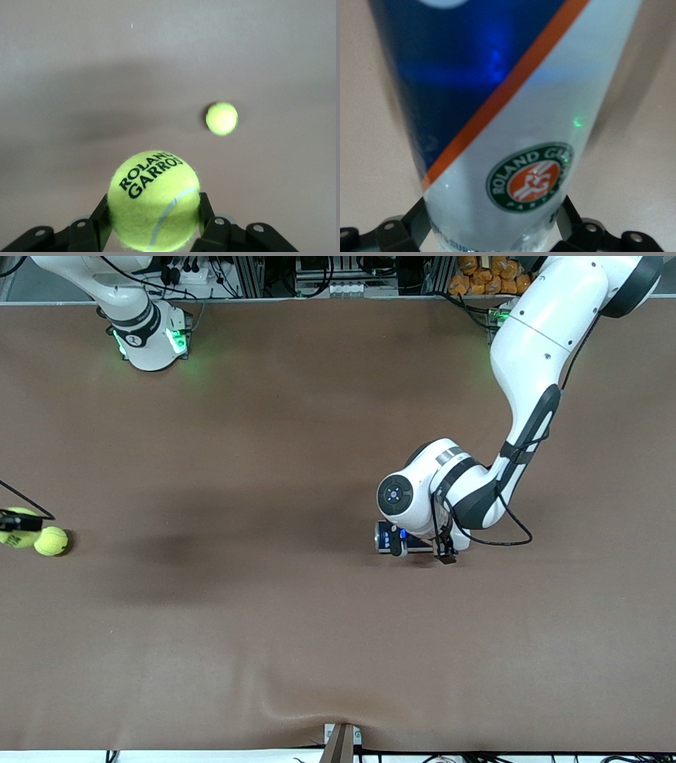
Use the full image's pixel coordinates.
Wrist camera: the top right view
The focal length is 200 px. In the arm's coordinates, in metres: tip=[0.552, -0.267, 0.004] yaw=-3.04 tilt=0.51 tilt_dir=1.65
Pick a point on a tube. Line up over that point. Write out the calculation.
Tube: pixel (513, 131)
Spot straight below the gripper: (497, 191)
Gap right in the picture ≈ 0.014 m
Gap up in the picture ≈ 0.113 m
Picture right, in the arm's axes = (cos(yaw), sin(yaw)) = (cos(-3.04), sin(-3.04)) = (-0.995, -0.101)
Picture up, in the arm's axes = (-sin(yaw), cos(yaw)) = (0.101, -0.995)
Move = gap right × picture right + gap up × picture up = 0.014 × (-0.995, -0.101) + 0.113 × (0.101, -0.995) = (-0.003, -0.114) m
New position = tip + move = (0.552, -0.267) + (-0.003, -0.114) = (0.549, -0.381) m
Distance to move = √((-0.003)² + (-0.114)²) = 0.114 m
Lined up already (within 0.02 m)? 0.114 ≥ 0.02, so no
